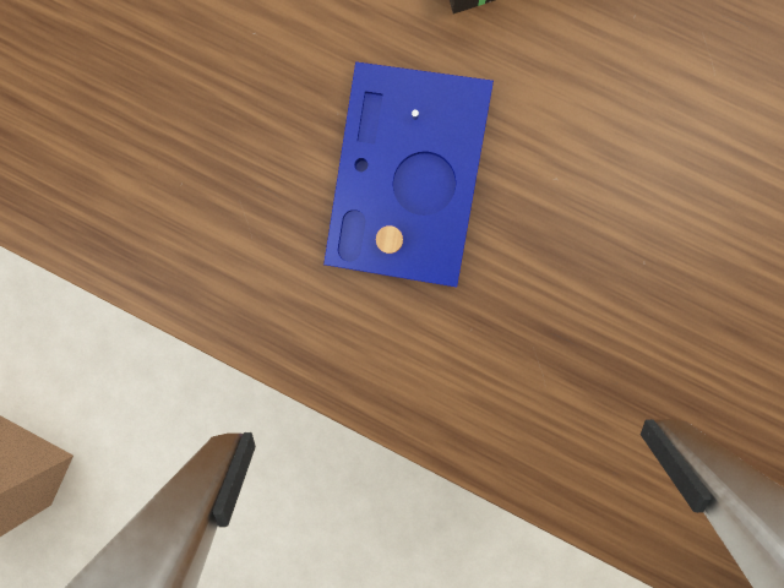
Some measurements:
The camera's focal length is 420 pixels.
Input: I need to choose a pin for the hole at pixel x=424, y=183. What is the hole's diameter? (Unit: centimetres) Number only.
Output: 4.8
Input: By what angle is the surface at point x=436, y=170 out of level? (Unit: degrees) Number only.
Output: 0
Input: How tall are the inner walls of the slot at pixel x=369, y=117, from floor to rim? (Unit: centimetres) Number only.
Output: 0.4
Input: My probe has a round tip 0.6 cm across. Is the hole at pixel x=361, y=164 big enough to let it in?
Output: Yep
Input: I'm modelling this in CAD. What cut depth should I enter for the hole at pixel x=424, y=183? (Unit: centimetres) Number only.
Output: 0.6
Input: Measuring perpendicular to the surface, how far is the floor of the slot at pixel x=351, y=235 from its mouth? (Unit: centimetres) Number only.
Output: 0.5
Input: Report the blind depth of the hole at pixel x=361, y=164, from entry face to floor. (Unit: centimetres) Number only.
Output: 0.8
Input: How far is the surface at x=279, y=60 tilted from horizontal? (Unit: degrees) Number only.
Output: 0
